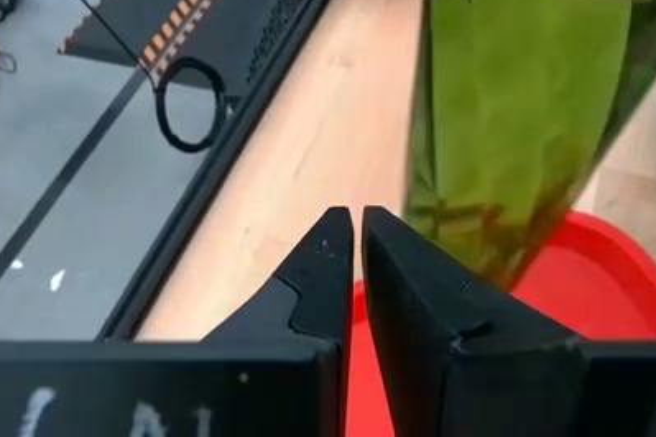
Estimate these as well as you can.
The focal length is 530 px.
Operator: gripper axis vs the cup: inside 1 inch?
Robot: Nope.
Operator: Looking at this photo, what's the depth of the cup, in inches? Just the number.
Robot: 6.6
